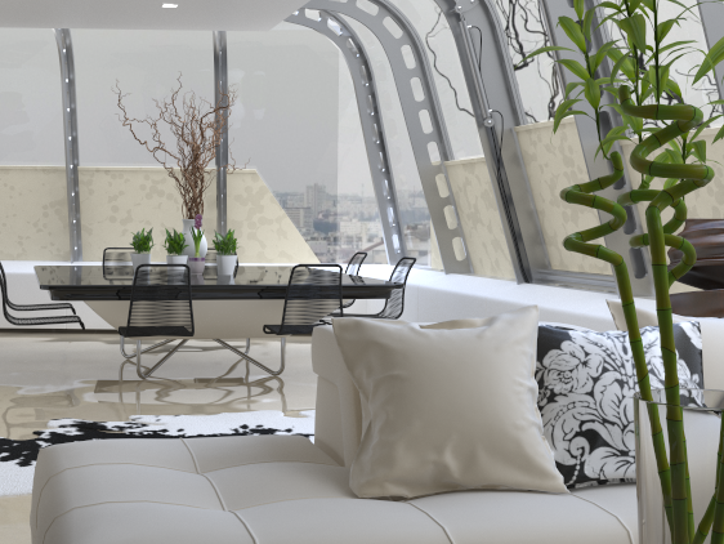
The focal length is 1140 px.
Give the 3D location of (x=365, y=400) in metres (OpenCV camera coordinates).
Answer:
(0.01, 0.36, 3.25)

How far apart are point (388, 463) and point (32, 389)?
17.6 ft

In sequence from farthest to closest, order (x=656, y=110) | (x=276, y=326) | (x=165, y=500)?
(x=276, y=326) > (x=165, y=500) > (x=656, y=110)

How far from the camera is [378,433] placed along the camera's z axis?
310 cm

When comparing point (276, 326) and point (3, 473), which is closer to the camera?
point (3, 473)

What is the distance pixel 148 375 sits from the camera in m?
8.51

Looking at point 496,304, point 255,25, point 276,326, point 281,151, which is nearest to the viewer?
point 276,326

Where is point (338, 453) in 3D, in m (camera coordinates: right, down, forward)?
(-0.08, 0.57, 3.64)

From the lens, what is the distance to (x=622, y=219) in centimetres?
180

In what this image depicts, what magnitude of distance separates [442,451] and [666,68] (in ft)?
5.11

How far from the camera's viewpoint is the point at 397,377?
10.3 ft

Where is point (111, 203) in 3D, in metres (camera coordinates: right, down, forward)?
(-2.63, -0.72, 11.89)

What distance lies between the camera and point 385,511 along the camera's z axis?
2.84 m

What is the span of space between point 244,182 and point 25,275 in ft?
7.98

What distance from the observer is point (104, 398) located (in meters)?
7.53

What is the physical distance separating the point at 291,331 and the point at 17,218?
215 inches

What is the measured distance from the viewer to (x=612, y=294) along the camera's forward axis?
24.9 feet

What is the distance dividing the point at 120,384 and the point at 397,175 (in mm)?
4524

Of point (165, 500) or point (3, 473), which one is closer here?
point (165, 500)

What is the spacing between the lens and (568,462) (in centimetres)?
315

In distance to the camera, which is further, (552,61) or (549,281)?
(549,281)

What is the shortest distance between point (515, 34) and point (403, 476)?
19.3 ft

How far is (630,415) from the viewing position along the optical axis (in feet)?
10.4
